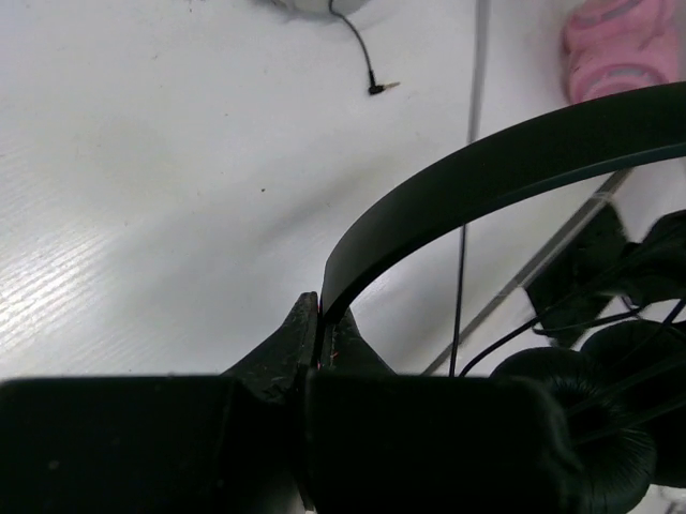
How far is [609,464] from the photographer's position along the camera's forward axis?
0.524 ft

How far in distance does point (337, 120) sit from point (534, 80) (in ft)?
0.908

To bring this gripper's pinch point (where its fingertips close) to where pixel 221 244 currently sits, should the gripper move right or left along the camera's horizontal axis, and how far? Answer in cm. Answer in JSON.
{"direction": "left", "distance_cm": 8.8}

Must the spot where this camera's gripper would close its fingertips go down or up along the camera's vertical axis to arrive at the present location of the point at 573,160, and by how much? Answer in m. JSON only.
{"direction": "up", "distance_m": 0.037}

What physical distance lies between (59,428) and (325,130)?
357 mm

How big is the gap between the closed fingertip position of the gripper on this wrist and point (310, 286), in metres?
0.211

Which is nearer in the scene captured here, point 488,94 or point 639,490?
point 639,490

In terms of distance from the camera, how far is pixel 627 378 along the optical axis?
0.558 ft

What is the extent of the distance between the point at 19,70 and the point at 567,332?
56.2 centimetres

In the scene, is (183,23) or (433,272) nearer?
(183,23)

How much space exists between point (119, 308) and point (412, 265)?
0.253 meters

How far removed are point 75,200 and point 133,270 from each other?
59 mm

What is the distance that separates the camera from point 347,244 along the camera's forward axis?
4.76 inches

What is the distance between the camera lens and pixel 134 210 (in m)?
0.296

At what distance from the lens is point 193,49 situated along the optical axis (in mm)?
315

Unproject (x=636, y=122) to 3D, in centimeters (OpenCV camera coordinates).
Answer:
(6.1, -2.9, 8.7)

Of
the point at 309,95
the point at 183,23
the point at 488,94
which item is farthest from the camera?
the point at 488,94

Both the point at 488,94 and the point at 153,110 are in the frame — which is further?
the point at 488,94

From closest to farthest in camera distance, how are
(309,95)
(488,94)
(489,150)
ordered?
(489,150) < (309,95) < (488,94)

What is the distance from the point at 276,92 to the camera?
13.60 inches

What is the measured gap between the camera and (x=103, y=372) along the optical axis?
28.6cm

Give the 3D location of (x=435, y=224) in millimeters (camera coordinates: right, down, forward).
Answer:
(21, -8, 98)

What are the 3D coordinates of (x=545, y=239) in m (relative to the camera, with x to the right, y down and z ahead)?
(0.241, -0.026, 0.500)

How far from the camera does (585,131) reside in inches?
3.53

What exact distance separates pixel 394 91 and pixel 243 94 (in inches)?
5.84

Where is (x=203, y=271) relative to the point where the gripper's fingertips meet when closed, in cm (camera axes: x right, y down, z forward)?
(-10.0, -0.9, 16.8)

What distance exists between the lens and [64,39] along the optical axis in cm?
27.7
